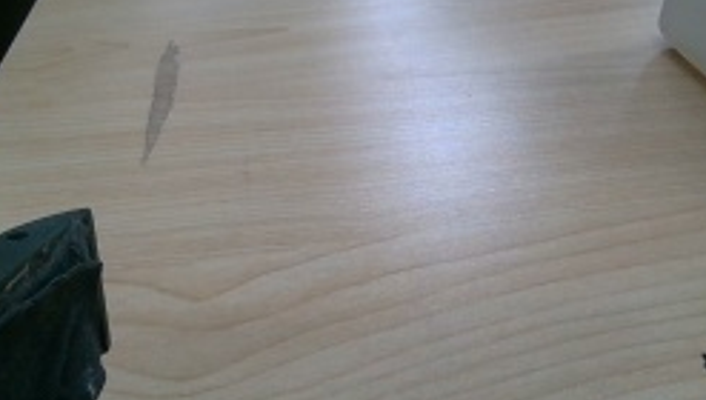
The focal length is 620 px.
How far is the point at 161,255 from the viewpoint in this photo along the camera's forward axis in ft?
0.575

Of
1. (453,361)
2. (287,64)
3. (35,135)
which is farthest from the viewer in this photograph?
(287,64)

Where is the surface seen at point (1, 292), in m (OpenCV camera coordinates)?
(-0.040, 0.011, 0.069)

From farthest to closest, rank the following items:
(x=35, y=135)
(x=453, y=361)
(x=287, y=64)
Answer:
1. (x=287, y=64)
2. (x=35, y=135)
3. (x=453, y=361)

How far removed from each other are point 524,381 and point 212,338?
0.248 feet

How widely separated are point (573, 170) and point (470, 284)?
0.211 ft

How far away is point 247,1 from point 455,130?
0.489 ft

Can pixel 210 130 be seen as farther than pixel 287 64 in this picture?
No

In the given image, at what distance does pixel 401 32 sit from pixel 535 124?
0.287 ft

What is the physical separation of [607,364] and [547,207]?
0.187 ft

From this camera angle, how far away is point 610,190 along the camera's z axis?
0.642 ft

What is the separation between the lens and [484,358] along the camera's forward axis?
14.7 centimetres

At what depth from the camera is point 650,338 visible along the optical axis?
15.2 cm

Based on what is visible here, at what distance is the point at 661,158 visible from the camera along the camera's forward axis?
20.9 centimetres

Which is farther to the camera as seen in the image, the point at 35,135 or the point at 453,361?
the point at 35,135

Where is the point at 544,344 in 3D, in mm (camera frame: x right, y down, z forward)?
(47, 35, 150)

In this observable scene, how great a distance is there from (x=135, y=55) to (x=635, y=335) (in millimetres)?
224

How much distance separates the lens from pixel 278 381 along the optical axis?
0.468 feet

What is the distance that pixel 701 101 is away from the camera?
0.236m

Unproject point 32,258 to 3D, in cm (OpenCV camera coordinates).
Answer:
(-4.0, 0.7, 7.6)

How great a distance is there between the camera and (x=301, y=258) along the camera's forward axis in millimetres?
174

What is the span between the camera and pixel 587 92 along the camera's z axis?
9.51 inches

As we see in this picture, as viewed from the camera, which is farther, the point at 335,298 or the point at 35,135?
the point at 35,135
